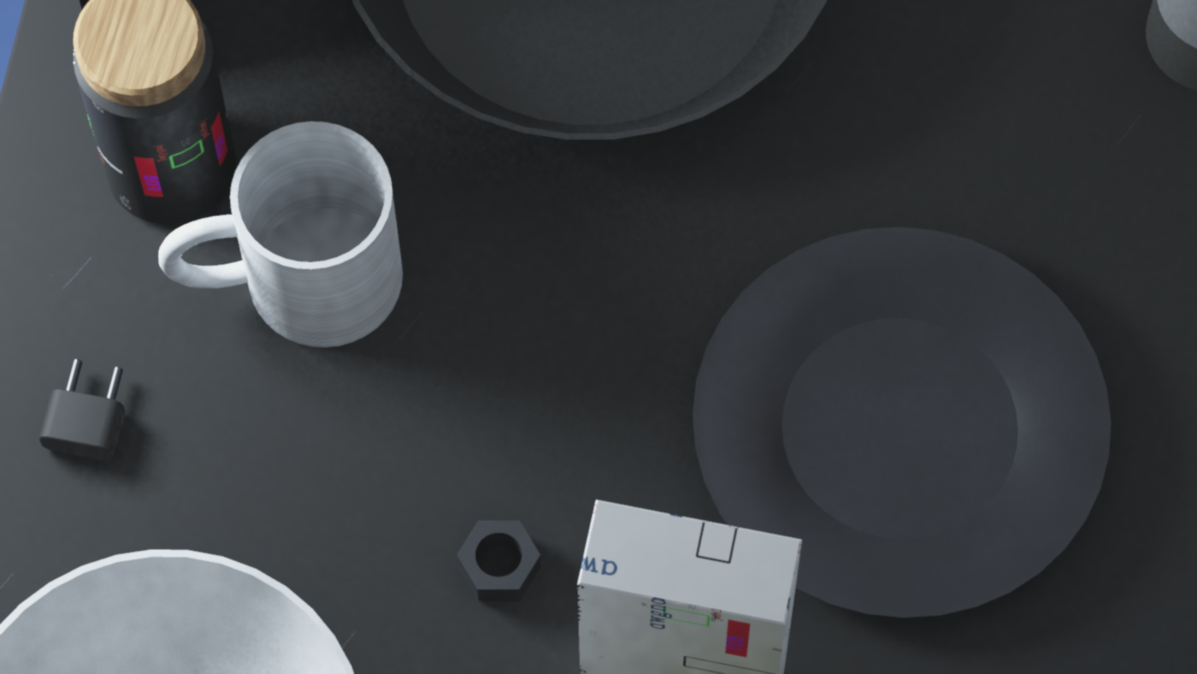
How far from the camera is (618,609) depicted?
1.544m

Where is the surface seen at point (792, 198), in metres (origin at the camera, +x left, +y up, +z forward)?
(-0.090, 0.064, 1.783)

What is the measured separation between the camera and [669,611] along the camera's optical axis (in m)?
1.534

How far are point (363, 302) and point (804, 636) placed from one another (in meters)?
0.247

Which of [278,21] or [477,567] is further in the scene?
[278,21]

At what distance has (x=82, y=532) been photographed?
172.2 centimetres

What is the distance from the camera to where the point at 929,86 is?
1.804 meters

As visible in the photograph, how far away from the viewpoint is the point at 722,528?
1.533 m

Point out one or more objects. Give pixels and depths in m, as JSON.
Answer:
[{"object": "mug", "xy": [305, 219], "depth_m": 1.775}, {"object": "plate", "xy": [904, 420], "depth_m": 1.736}]

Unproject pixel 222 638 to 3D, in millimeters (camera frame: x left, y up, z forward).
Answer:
(165, -132, 1685)

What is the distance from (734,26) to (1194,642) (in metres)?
0.362

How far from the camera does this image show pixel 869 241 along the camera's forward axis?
1758mm

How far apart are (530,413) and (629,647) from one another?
18.6 centimetres

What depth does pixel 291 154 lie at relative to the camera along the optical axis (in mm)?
1718

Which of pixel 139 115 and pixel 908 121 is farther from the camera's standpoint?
pixel 908 121

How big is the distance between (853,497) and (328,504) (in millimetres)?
236

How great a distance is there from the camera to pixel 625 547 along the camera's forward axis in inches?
60.25
